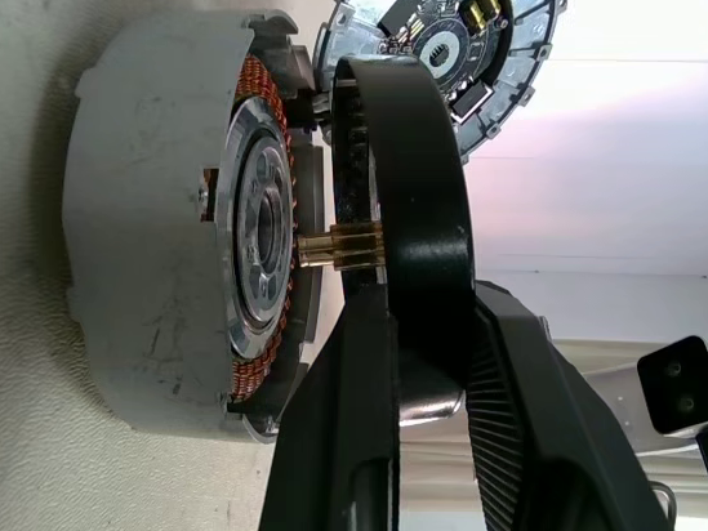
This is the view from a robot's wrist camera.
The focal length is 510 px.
Question: Estimate the real-world distance between the short brass shaft at <335, 246> and pixel <225, 285>. Answer in centimetres. Roughly is fine.
Answer: 5 cm

Question: Find the distance between pixel <356, 300> and pixel <25, 355>. Answer in centimetres. Roughly is fine.
Answer: 5 cm

Question: Depth of the short brass shaft at <335, 246> from the viewer, in centimetres? Roughly is fine.
Answer: 12 cm

Question: How far away from the viewer does pixel <675, 405> sit, in centimetres? Roughly is fine.
Answer: 24 cm

Question: Between pixel <675, 405> and pixel <78, 523>, how far is it, in centimetres? Roughly is fine.
Answer: 25 cm

Question: distance camera pixel <52, 89>
Answer in centimetres. Roughly is fine.
Answer: 8 cm

Question: Checking: how far is pixel <25, 355> from my camera right now, in centimetres? Roughly is fine.
Answer: 8 cm

Question: Is pixel <200, 106> less than 20 cm out from the lens? (Y/N)
Answer: Y

